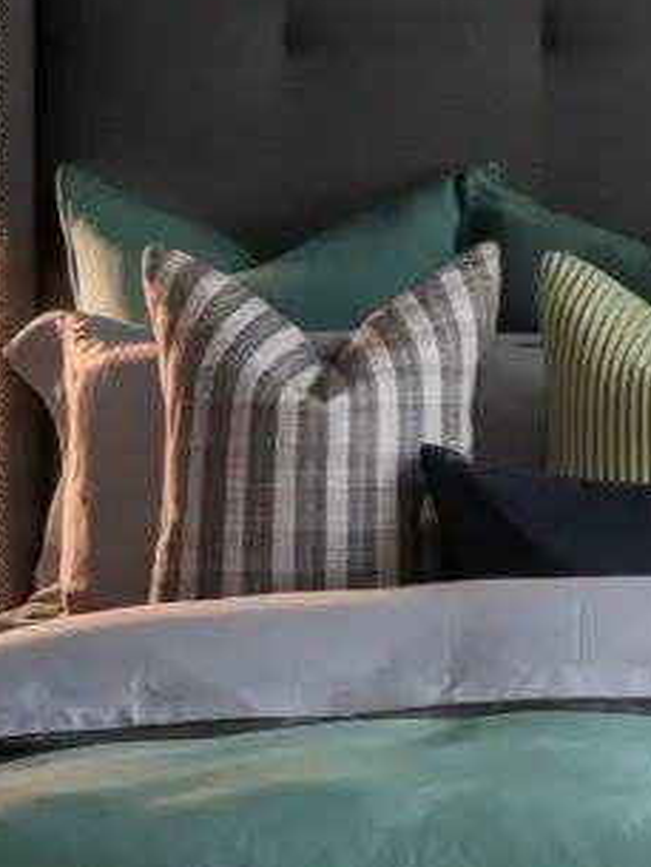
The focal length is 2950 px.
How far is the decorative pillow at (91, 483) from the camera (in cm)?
385.4
